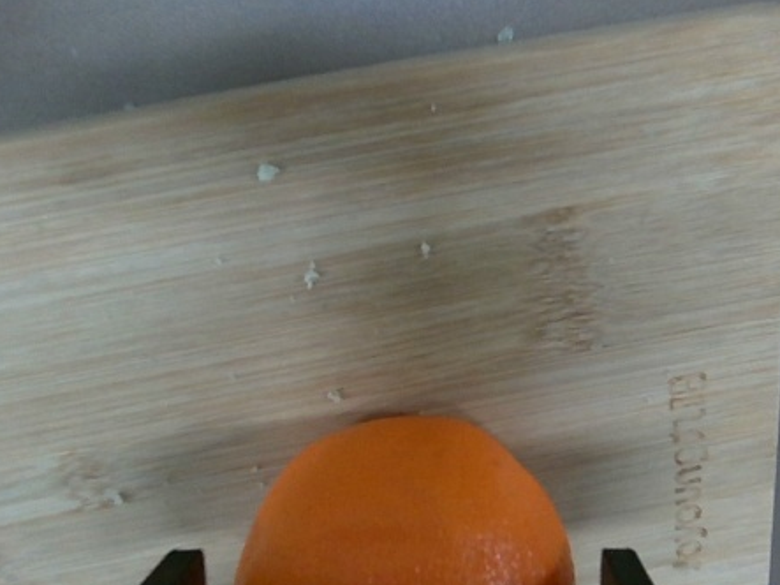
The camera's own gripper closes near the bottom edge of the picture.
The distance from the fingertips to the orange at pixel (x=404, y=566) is 4.0 cm.
